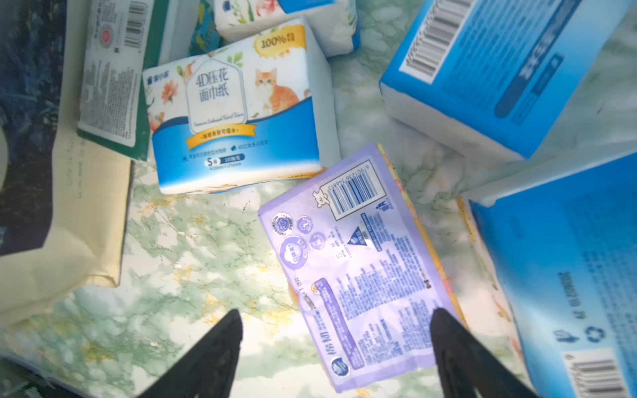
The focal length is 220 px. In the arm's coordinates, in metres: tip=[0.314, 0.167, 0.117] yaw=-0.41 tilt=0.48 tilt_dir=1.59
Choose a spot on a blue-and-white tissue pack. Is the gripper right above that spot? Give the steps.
Blue-and-white tissue pack: at (240, 104)
Where the gripper would land: (348, 277)
Offset right in the picture ≈ -0.072 m
Offset up in the picture ≈ 0.105 m
Picture right, in the arm's axes = (cos(yaw), sin(yaw)) = (cos(-0.41), sin(-0.41)) = (0.917, -0.399)
Picture up, in the arm's axes = (-sin(yaw), cos(yaw)) = (0.399, 0.917)
Move = offset right · picture right + offset up · picture up = -0.072 · (0.917, -0.399) + 0.105 · (0.399, 0.917) = (-0.024, 0.125) m
Goal = tip + move = (0.314, 0.167) + (-0.024, 0.125) = (0.290, 0.292) m
Length of the move = √((-0.024)² + 0.125²) = 0.127 m
Lined up (within 0.02 m)? 0.127 ≥ 0.02, so no
